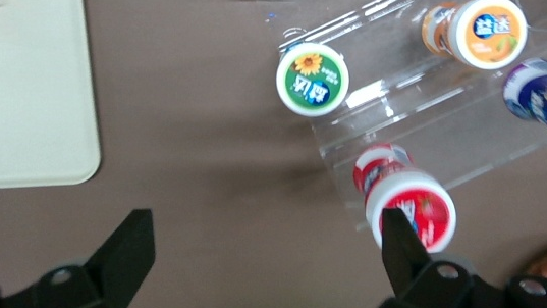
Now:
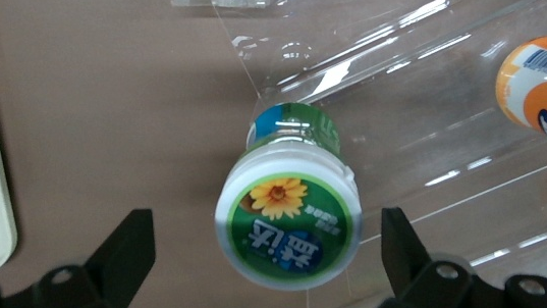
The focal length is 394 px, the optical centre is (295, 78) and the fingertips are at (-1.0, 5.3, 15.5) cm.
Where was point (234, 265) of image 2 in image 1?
[286, 101]
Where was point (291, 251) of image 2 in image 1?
[314, 93]
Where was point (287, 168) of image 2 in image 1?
[313, 49]
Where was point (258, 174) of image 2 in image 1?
[298, 52]
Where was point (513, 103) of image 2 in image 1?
[429, 38]
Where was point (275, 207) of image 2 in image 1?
[307, 69]
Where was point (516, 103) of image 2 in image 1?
[430, 38]
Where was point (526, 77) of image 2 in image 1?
[434, 22]
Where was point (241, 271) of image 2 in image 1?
[289, 104]
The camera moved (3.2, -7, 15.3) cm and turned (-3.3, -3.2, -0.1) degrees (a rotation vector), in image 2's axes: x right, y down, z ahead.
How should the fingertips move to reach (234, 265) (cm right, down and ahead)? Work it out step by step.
Same point in image 1: (286, 101)
Lens distortion: small
Corrected for the turn = (286, 101) rotated by (3.3, 3.2, 0.1) degrees = (308, 78)
Parallax in y = 78 − 265 = -187 px
Pixels from centre = 78 − 78 = 0 px
Depth = (focal length × move down − pixels from centre × move ahead) ÷ parallax = (394 × (-7) − 0 × 15.3) ÷ (-187) = (-2758 − 0) ÷ (-187) = -2758 ÷ (-187) = 14.7 cm
Right of the camera = (x − centre x) × depth ÷ focal length = (234 − 295) × 14.7 ÷ 394 = -2.3 cm
Down from the camera = (y − centre y) × depth ÷ focal length = (265 − 78) × 14.7 ÷ 394 = 7.0 cm
Offset = (right, down, depth) − fingertips = (-2.3, 7.0, 14.7) − (-1.0, 5.3, 15.5) = (-1.3, 1.7, -0.8) cm
Between the fingers? maybe
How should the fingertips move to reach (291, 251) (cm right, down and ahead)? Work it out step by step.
Same point in image 1: (314, 93)
Lens distortion: small
Corrected for the turn = (314, 93) rotated by (3.3, 3.2, 0.1) degrees = (336, 70)
Parallax in y = 70 − 251 = -181 px
Pixels from centre = 70 − 78 = -8 px
Depth = (focal length × move down − pixels from centre × move ahead) ÷ parallax = (394 × (-7) − (-8) × 15.3) ÷ (-181) = (-2758 − (-122.4)) ÷ (-181) = -2635.6 ÷ (-181) = 14.6 cm
Right of the camera = (x − centre x) × depth ÷ focal length = (291 − 295) × 14.6 ÷ 394 = -0.1 cm
Down from the camera = (y − centre y) × depth ÷ focal length = (251 − 78) × 14.6 ÷ 394 = 6.4 cm
Offset = (right, down, depth) − fingertips = (-0.1, 6.4, 14.6) − (-1.0, 5.3, 15.5) = (0.9, 1.1, -0.9) cm
Between the fingers? maybe
